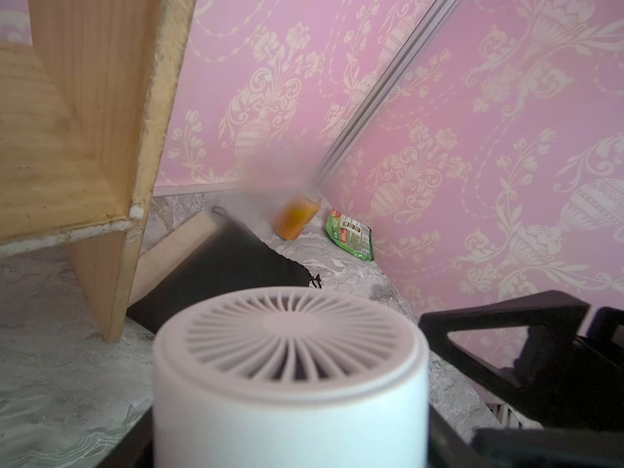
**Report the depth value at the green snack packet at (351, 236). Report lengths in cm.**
Approx. 69.6 centimeters

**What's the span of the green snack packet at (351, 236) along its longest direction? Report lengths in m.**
Approx. 0.140 meters

